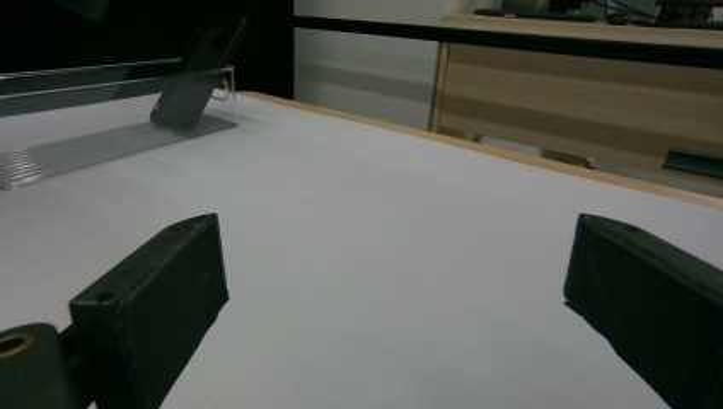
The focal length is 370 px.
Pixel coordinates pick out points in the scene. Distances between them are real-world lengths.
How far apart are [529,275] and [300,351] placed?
151 millimetres

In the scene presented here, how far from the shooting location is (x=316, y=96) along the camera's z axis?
71.67 inches

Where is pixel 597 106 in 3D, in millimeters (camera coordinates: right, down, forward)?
(774, -323, 1196)

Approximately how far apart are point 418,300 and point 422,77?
4.611ft

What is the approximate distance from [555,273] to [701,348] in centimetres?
19.0

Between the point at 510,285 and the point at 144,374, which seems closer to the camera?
the point at 144,374

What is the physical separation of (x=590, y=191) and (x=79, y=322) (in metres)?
0.391

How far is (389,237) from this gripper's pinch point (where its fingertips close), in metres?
0.157

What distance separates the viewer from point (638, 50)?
84.4cm

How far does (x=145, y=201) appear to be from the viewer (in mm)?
298

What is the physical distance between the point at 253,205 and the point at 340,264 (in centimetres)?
10.5

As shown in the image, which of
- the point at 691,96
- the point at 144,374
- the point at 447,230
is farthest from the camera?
the point at 691,96

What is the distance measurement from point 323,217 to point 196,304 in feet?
0.693

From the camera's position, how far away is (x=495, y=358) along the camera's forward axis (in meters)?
0.179

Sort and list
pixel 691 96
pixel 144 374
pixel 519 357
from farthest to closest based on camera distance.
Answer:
1. pixel 691 96
2. pixel 519 357
3. pixel 144 374

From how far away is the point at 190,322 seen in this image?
76mm

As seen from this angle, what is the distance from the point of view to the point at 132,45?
109.2 centimetres

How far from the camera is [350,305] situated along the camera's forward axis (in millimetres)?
207

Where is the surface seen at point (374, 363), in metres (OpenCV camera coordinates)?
(0.007, 0.075, 0.174)

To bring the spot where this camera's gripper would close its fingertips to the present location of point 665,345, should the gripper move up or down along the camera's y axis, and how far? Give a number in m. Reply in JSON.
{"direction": "down", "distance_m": 0.018}

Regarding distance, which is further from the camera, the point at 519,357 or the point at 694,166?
the point at 694,166

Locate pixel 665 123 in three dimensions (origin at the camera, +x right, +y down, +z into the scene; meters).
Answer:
(0.926, -0.249, 1.110)

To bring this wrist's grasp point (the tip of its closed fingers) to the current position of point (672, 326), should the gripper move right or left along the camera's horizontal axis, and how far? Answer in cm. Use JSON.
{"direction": "right", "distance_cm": 4.8}

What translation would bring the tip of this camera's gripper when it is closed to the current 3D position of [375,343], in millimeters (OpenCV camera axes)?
(-1, 61, 72)

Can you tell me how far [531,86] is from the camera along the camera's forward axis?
1.288 metres

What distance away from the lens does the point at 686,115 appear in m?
1.076

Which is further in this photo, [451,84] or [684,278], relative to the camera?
[451,84]
